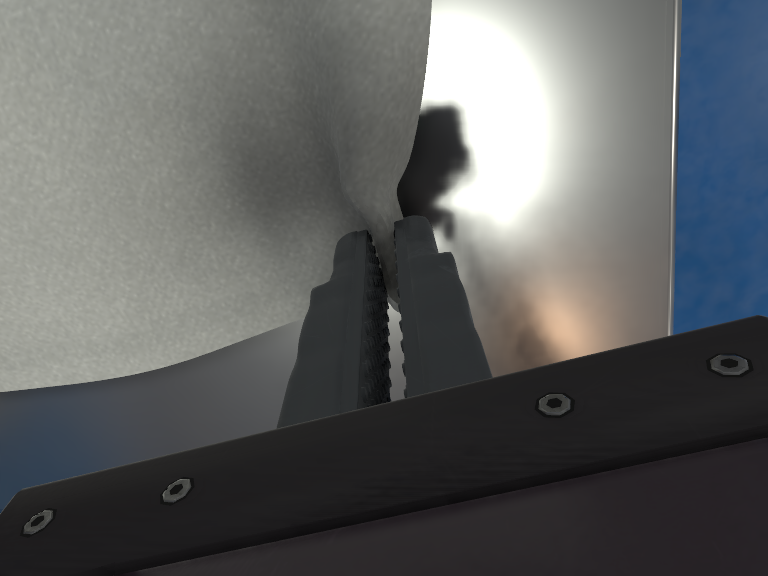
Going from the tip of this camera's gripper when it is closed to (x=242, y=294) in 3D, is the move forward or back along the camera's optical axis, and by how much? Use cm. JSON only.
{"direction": "forward", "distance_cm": 2.5}

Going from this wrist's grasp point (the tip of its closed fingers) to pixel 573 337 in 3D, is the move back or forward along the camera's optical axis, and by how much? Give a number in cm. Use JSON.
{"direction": "forward", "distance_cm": 4.0}

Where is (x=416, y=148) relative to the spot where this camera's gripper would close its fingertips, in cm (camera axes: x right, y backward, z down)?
(0.9, -0.6, -3.8)

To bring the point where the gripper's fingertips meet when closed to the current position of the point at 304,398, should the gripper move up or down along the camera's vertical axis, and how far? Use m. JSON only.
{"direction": "down", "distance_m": 0.031}

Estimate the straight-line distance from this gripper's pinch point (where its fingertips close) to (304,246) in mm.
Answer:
36

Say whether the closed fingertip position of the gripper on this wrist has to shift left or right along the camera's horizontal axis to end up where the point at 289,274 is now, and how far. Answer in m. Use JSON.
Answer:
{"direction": "left", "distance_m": 0.038}

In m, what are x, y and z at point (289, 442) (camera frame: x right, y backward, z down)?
(-0.013, -0.075, 0.021)

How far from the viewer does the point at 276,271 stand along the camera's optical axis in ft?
0.678

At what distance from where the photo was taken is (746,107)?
41.53 inches

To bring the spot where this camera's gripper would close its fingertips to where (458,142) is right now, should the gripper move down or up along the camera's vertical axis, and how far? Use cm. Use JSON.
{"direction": "up", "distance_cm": 4.0}

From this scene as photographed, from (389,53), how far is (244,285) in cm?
10.0

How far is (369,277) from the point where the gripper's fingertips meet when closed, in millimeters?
37

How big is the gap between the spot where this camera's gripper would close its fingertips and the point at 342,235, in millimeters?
22

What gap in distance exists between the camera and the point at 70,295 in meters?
0.210

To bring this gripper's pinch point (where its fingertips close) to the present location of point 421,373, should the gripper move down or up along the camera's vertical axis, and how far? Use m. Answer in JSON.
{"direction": "down", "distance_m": 0.026}

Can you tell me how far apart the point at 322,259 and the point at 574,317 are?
4.09 inches

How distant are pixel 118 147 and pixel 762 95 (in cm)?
122.6

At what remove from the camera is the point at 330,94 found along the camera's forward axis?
0.165m

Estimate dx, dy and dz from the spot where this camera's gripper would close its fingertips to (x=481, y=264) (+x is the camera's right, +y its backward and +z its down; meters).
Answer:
(0.035, -0.025, 0.002)

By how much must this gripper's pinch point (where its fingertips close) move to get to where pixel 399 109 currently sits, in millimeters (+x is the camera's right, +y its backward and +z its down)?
(3, 20, -43)
